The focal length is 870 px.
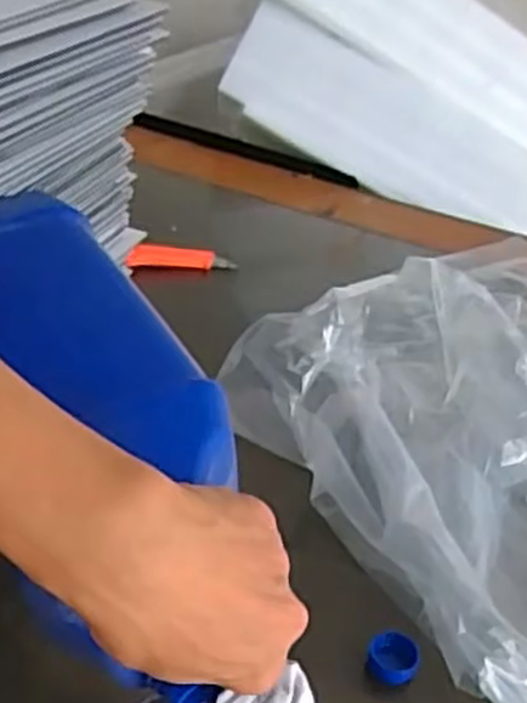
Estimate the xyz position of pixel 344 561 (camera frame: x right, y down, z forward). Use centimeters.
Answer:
(7.7, 20.1, 82.5)

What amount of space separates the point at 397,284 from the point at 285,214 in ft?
1.28

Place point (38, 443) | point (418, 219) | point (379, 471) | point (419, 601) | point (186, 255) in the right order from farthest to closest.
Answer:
1. point (418, 219)
2. point (186, 255)
3. point (379, 471)
4. point (419, 601)
5. point (38, 443)

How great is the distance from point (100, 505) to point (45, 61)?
21.88 inches

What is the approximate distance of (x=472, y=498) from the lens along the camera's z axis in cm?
85.6

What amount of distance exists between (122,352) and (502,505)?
22.96 inches

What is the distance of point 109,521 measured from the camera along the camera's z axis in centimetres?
27.9

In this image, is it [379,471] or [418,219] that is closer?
[379,471]

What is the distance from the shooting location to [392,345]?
1.07 meters

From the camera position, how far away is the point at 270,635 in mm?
327

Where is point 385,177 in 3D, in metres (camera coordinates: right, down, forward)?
(0.208, -0.294, 1.521)

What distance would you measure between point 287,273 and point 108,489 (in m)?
1.32

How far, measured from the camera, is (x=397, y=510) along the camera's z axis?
0.83 metres

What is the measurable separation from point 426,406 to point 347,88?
0.71 metres

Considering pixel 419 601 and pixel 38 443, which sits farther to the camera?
pixel 419 601

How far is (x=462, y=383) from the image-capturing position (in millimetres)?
997

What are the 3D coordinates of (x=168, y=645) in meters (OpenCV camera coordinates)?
(-0.034, 0.104, 0.303)

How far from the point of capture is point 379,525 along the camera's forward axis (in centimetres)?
80.2

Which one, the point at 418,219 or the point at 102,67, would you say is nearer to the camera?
the point at 102,67

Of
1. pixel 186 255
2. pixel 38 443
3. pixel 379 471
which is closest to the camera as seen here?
pixel 38 443

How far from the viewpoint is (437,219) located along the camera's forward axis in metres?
1.46

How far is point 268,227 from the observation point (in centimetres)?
148.2

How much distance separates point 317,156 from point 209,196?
0.672 feet
